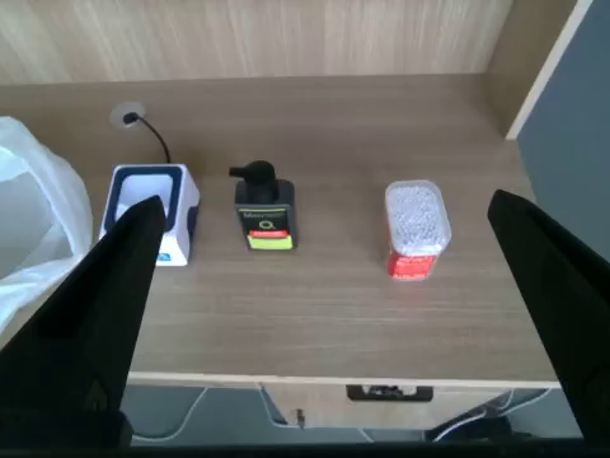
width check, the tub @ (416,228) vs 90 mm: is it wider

no

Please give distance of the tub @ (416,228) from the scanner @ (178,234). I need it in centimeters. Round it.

26 cm

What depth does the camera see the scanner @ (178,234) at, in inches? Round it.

18 in

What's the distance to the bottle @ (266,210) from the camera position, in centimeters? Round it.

42 cm

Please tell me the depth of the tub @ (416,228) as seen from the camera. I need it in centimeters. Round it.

43 cm

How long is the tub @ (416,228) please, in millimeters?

110 mm

